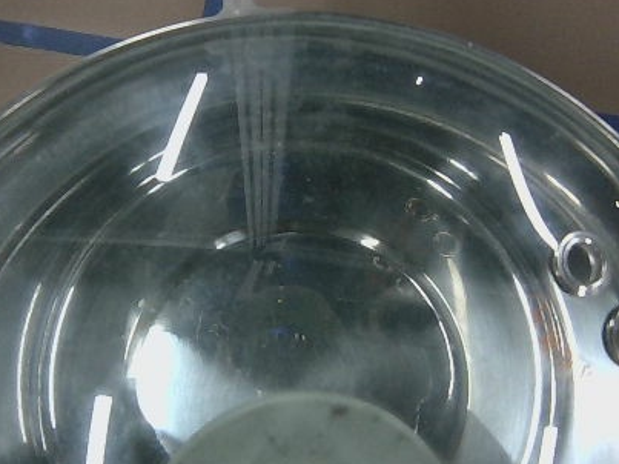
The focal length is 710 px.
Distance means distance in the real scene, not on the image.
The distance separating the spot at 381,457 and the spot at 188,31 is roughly 4 inches.
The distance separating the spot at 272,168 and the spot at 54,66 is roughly 5 inches.
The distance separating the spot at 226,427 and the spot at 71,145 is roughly 4 inches.
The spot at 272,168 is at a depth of 9 inches.
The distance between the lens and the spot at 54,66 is 12 inches.
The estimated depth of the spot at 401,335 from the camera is 11 inches.
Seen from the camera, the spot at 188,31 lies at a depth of 7 inches.
